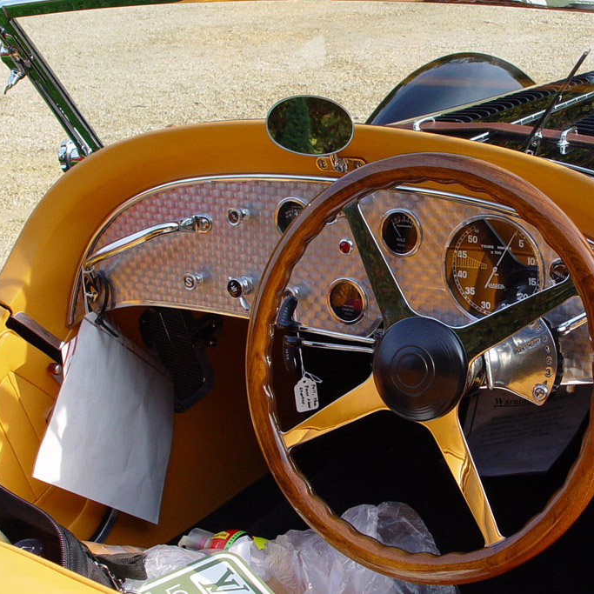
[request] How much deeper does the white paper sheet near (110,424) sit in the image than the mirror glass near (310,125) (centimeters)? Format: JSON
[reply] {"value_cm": 32}
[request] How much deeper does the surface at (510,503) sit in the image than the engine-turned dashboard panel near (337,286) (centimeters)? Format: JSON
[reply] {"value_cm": 37}
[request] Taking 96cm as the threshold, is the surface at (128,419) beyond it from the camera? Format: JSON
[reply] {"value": true}
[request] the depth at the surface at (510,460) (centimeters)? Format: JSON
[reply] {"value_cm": 187}
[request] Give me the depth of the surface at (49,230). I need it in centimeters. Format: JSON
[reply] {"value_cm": 164}
